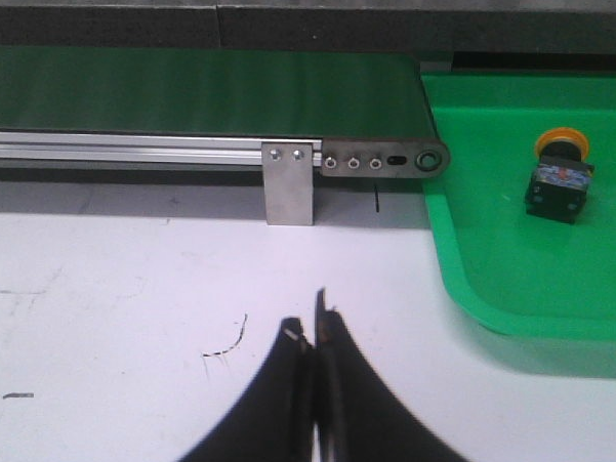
Is the spot at (399, 57) or is the spot at (304, 205) the farther one from the camera? Reply in plain English. The spot at (399, 57) is the more distant one.
Please report the distance between the lens and the spot at (382, 87). Reply in plain English. 37.9 cm from the camera.
How far is the spot at (304, 205) from the spot at (399, 57)? Reply in plain English. Best guess: 16.4 cm.
which is nearer, the spot at (391, 454) or the spot at (158, 222)
Reply in plain English. The spot at (391, 454) is closer to the camera.
What depth would a depth sensor at the camera report for the spot at (333, 190)? Reply in plain English. Looks like 39.6 cm.
Camera distance of the spot at (427, 67)? Reply in plain English. The spot at (427, 67) sits about 49.4 cm away.
